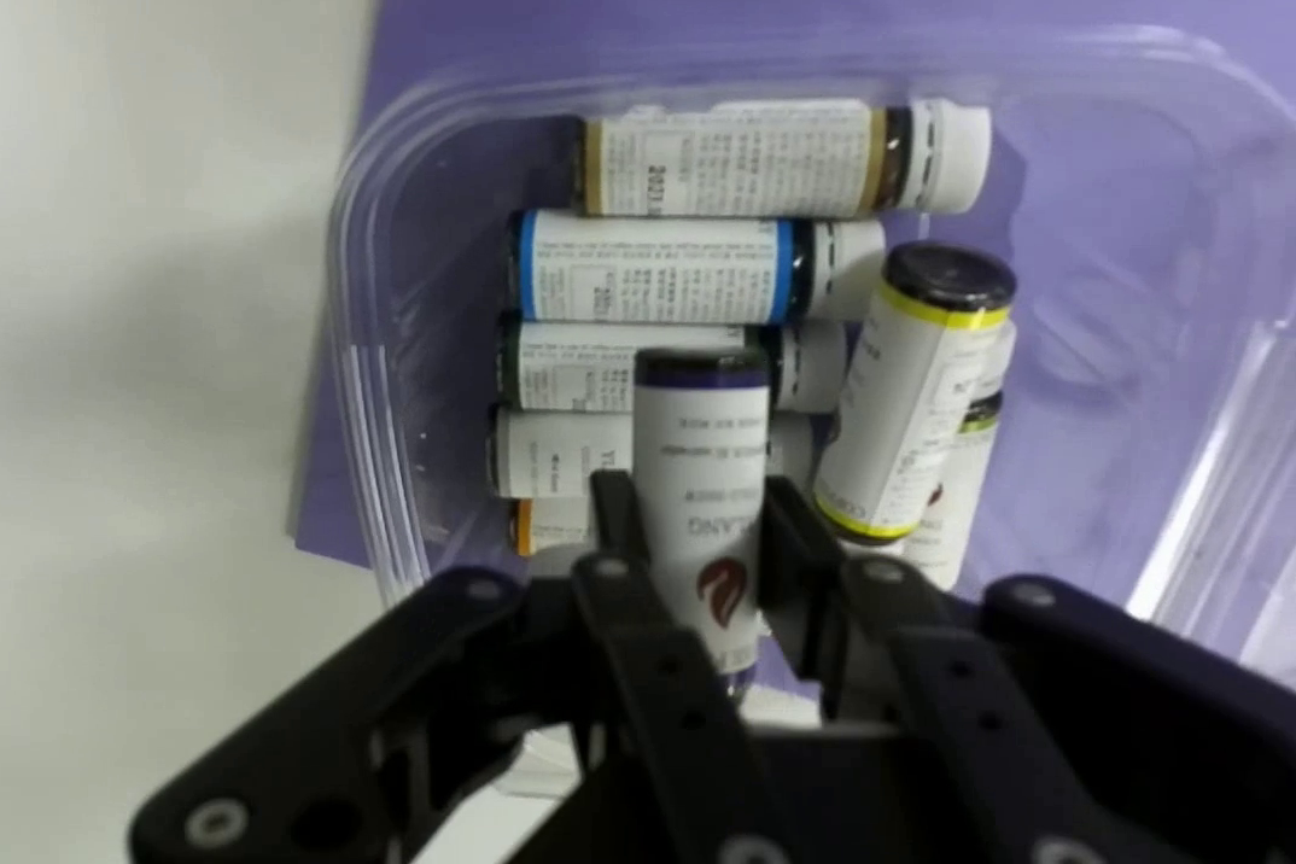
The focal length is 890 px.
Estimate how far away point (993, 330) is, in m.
0.16
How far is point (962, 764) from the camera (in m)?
0.08
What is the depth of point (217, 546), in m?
0.29
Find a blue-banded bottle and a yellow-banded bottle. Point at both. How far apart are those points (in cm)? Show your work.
Blue-banded bottle: at (666, 266), depth ~ 18.3 cm
Yellow-banded bottle: at (914, 407), depth ~ 17.3 cm
Difference in the image plane ~ 5.5 cm
Depth difference = 18.3 - 17.3 = 1.0 cm
Distance = sqrt(difference in the image plane**2 + depth difference**2) = sqrt(5.5**2 + 1.0**2) = 5.6 cm
